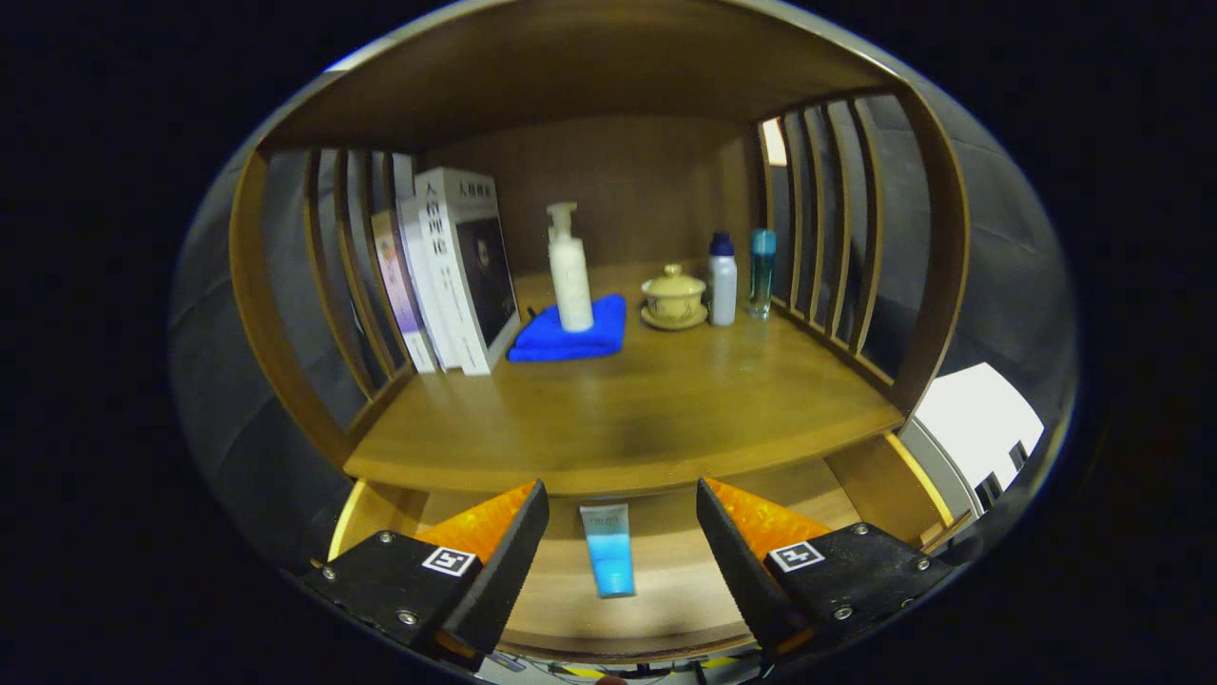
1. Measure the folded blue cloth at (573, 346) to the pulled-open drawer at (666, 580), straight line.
302 mm
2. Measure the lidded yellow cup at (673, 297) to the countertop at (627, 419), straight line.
193 mm
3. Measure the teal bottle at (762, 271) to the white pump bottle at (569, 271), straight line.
265 mm
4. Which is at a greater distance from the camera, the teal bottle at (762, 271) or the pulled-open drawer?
the teal bottle
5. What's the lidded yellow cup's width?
74 mm
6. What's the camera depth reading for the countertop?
255 mm
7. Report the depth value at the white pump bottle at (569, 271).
360 mm
